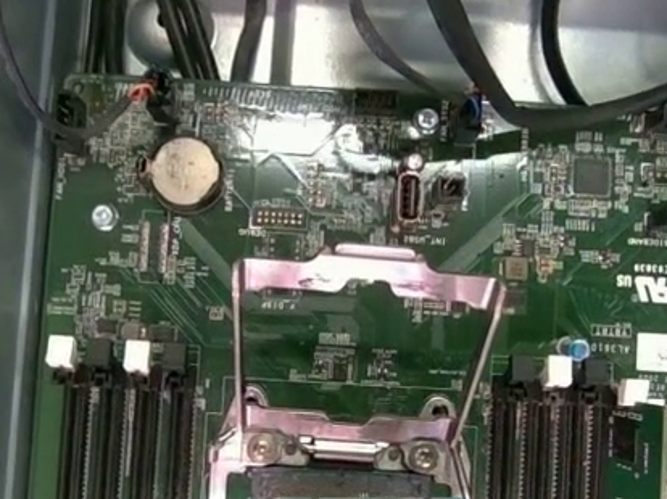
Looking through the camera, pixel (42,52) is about 18.8 cm away.
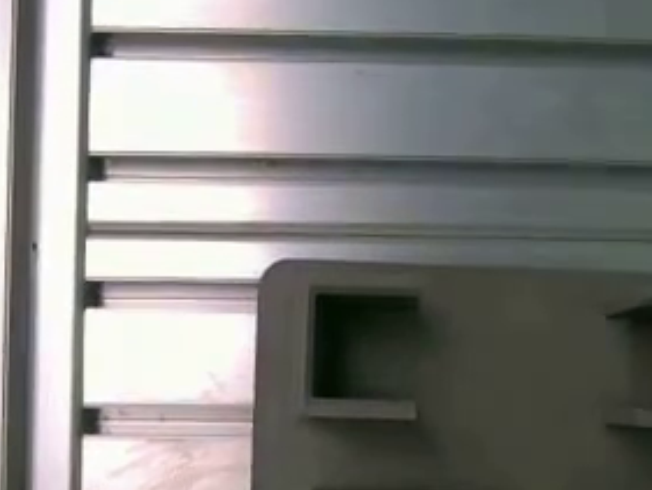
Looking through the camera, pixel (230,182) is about 30.1 cm away.
